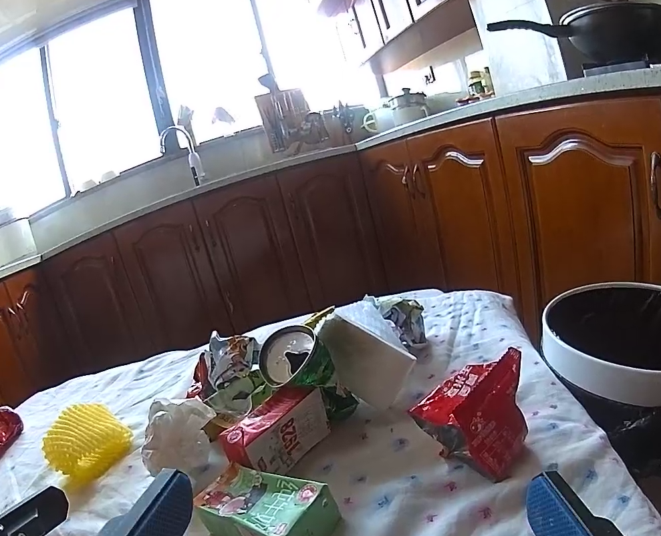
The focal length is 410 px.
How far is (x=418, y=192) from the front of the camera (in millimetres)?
1315

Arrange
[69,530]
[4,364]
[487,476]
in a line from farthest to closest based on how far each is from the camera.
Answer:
[4,364]
[69,530]
[487,476]

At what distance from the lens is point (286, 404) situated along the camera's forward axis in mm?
290

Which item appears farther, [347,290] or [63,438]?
[347,290]

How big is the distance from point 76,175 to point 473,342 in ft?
7.734

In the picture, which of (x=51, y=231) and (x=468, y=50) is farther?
(x=51, y=231)

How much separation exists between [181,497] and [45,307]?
165.2 cm

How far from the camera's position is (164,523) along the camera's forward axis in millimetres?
82

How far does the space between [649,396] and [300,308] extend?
61.79 inches

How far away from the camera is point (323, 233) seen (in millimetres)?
1725

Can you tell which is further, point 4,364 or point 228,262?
point 228,262

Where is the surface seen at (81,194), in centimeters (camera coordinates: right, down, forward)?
(-134.6, -46.7, 193.7)

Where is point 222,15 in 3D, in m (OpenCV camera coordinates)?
(-0.654, -1.569, 2.100)

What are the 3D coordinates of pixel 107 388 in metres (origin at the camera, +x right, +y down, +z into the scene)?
(-0.344, 0.166, 0.545)

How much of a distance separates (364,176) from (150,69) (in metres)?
1.454

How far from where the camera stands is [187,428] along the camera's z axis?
0.278m

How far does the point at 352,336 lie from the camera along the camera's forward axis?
0.317m

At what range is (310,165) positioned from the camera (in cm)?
167.0

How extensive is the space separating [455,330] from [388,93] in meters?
2.254

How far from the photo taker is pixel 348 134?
2.039 m

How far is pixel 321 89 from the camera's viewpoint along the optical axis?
221.2 centimetres

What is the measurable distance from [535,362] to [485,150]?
0.738 m

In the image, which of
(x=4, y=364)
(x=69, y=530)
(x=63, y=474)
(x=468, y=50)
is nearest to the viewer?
(x=69, y=530)
